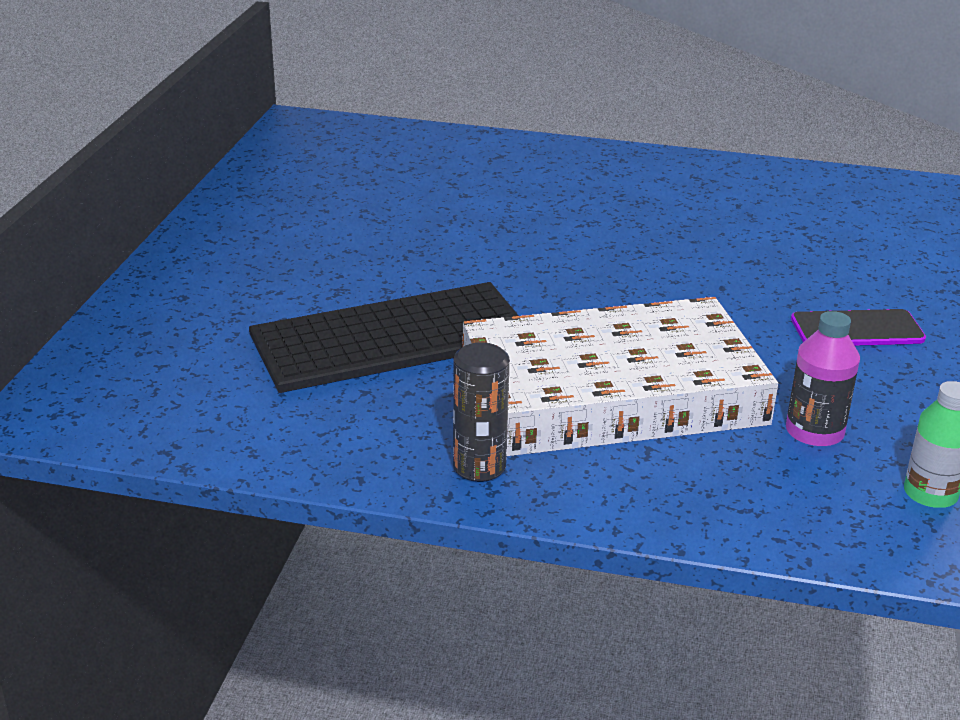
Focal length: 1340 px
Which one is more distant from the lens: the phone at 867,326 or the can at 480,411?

The phone is more distant.

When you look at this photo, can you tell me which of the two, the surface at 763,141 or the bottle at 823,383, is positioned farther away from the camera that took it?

Farther: the surface at 763,141

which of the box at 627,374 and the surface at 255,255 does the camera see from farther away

The surface at 255,255 is further.

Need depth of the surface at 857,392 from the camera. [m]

Around 1.46 m.

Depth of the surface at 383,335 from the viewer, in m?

It's roughly 1.51 m from the lens.

